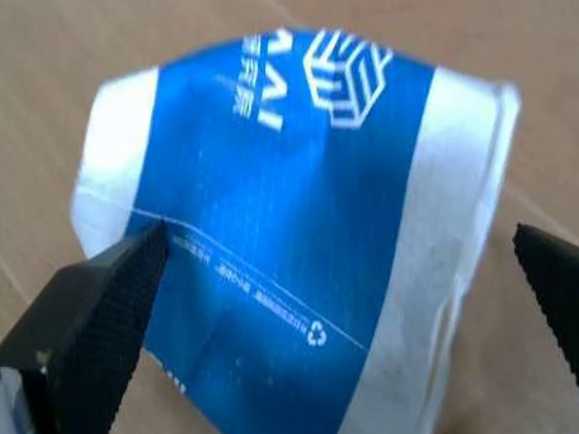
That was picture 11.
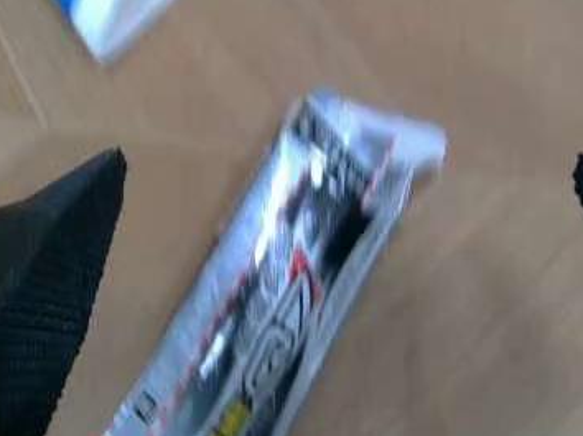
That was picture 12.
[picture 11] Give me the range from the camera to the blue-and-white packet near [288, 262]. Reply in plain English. The blue-and-white packet near [288, 262] appears at a camera distance of 13.2 cm.
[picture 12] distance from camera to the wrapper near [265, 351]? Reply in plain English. By my estimate, the wrapper near [265, 351] is 22.5 cm from the camera.
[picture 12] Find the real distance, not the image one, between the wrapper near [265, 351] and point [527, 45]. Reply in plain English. Measured point to point, the wrapper near [265, 351] and point [527, 45] are 20.5 cm apart.
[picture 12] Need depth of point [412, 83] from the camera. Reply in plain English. Seen from the camera, point [412, 83] lies at a depth of 29.9 cm.
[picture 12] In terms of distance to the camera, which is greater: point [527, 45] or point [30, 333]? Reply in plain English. Measured from the camera, the farther of point [527, 45] and point [30, 333] is point [527, 45].
